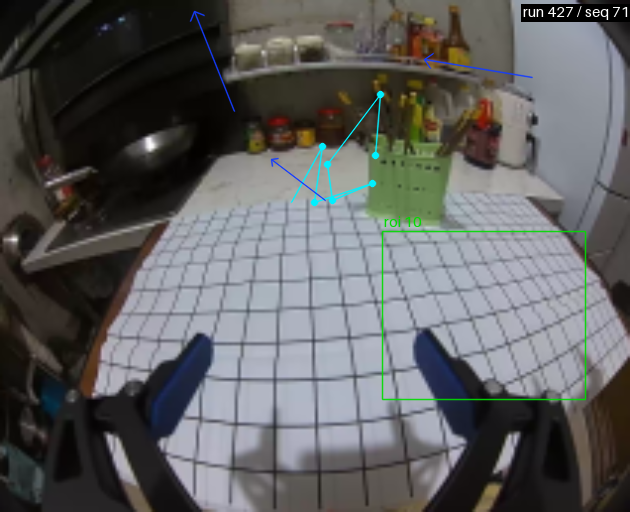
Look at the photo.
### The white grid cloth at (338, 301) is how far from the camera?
11.9 inches

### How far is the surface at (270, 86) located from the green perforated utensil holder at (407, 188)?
24.3 inches

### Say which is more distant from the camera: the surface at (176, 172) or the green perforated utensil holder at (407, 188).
the surface at (176, 172)

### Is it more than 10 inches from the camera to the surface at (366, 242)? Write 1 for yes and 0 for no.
1

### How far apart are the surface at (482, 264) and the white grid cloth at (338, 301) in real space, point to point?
9.4 inches

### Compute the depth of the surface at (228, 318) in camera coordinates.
11.4 inches

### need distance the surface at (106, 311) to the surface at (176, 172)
19.1 inches

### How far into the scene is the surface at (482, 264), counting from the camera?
12.8 inches

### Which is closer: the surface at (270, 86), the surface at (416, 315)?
the surface at (416, 315)

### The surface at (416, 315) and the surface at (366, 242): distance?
5.8 inches

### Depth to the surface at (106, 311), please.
12.0 inches

